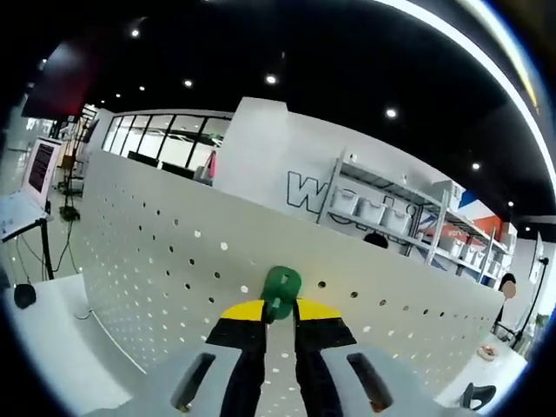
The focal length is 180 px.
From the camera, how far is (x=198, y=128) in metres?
3.334

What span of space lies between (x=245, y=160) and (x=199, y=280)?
99.08 inches

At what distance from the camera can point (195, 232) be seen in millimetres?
137

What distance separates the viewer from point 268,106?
95.97 inches

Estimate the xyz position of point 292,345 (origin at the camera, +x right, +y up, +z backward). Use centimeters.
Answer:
(1.0, -10.8, -12.4)

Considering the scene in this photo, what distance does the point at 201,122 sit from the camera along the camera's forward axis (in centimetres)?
332.3

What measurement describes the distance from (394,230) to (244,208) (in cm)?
209.6

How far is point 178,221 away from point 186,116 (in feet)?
14.665

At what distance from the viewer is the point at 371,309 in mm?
114

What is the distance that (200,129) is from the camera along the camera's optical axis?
3327mm

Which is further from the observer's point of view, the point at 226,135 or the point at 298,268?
the point at 226,135

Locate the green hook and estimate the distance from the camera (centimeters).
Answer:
(281, 287), 12.3 centimeters

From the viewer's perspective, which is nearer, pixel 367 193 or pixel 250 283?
pixel 250 283

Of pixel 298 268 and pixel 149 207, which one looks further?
pixel 149 207

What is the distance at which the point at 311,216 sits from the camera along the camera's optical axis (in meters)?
2.477

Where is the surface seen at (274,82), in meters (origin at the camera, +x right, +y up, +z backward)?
(-0.092, 1.806, -2.047)

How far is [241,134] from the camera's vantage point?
2454 mm

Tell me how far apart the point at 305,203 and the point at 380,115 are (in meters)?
1.717
